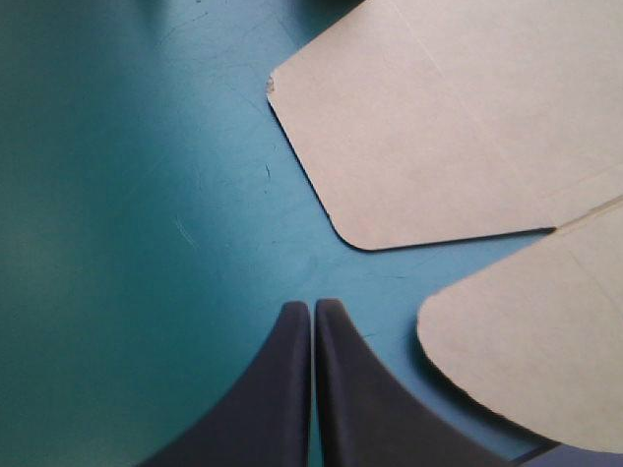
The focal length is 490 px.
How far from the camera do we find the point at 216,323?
9.09 inches

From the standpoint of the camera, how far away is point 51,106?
11.05 inches

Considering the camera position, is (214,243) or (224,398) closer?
(224,398)

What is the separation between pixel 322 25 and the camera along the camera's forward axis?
0.295 metres

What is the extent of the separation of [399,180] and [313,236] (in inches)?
2.14

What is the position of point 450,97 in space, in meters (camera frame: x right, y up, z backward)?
(0.078, 0.077, -0.272)

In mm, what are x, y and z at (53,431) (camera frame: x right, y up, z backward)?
(-112, -86, -217)

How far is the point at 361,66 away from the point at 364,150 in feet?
0.189

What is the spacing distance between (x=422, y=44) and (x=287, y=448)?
273 millimetres

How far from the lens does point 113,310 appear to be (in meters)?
0.235

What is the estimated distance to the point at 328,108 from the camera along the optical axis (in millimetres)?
273

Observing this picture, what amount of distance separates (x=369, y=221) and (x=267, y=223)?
52 mm

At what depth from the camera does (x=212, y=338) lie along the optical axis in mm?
228

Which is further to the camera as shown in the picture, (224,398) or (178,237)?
(178,237)

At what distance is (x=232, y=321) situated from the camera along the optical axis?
231mm

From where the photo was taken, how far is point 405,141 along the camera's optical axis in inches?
10.35

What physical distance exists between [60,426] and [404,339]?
15.5cm

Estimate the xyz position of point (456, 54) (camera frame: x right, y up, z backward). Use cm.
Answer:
(8.5, 10.5, -28.3)

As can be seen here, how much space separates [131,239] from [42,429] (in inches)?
3.59

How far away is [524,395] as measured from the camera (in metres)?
0.214
